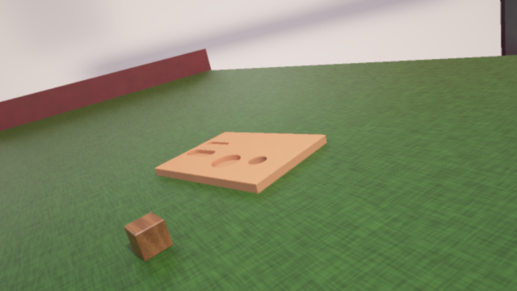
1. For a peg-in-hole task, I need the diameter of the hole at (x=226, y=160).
0.038 m
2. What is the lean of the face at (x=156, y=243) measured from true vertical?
0 deg
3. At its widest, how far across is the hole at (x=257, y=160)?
0.023 m
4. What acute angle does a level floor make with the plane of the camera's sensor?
72 deg
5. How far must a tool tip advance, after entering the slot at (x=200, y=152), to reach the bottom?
0.006 m
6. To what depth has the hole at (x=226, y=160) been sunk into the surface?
0.007 m
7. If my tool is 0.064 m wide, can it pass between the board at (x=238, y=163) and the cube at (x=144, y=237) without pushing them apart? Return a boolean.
true
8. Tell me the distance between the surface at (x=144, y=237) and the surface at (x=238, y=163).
0.159 m
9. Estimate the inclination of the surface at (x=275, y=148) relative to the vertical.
90 deg
